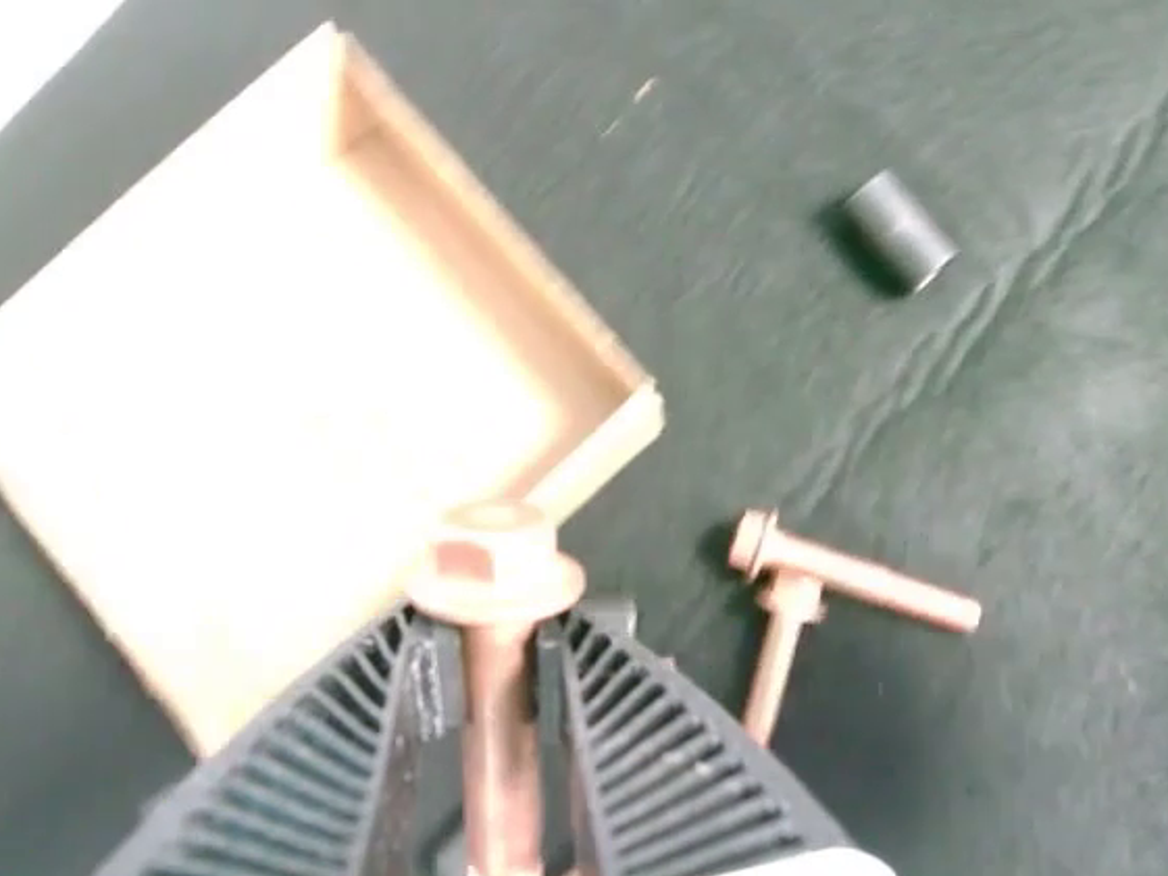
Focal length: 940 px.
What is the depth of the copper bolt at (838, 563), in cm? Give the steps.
Actual span ≈ 7.0 cm
Endpoints: (735, 537), (973, 599)
Span in the image = √((973 - 735)² + (599 - 537)²) = 246 px
Depth = focal length · actual span / span in the image = 940 · 7.0 / 246 = 26.7 cm
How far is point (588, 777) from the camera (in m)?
0.095
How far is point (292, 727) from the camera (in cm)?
10.0
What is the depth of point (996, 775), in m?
0.267
